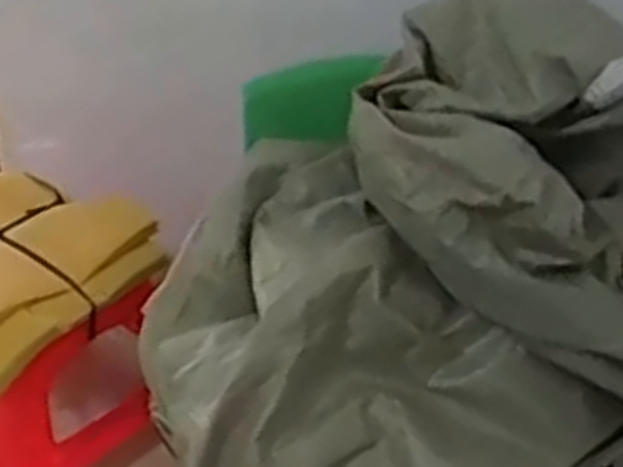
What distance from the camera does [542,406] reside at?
1.048 metres

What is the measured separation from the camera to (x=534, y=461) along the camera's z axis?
106.6cm

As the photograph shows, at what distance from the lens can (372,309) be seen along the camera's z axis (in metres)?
1.024

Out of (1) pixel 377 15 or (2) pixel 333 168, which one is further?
(1) pixel 377 15

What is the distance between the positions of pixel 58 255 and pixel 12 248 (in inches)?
2.31

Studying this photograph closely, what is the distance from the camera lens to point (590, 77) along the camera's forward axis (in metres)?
1.085

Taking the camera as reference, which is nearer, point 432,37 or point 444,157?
point 444,157

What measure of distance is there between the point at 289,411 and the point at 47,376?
1.120ft

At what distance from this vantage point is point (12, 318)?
112.6 centimetres

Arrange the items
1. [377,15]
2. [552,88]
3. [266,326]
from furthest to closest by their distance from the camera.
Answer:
[377,15], [552,88], [266,326]

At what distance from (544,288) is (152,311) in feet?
1.295

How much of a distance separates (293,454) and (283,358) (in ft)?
0.302

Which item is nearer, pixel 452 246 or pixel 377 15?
pixel 452 246

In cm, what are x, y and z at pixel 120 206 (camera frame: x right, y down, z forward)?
(-23.5, -3.3, 130.6)

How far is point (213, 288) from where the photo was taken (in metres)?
1.075

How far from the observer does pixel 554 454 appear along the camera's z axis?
106.6 centimetres

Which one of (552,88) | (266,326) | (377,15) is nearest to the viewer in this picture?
(266,326)

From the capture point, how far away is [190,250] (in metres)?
1.096

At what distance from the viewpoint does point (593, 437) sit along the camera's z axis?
106.1cm

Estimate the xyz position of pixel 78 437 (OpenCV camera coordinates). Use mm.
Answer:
(-286, 251, 1289)

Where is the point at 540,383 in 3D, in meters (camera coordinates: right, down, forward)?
(0.222, 0.145, 1.034)

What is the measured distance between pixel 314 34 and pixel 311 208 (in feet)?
1.724

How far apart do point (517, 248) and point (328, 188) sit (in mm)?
221
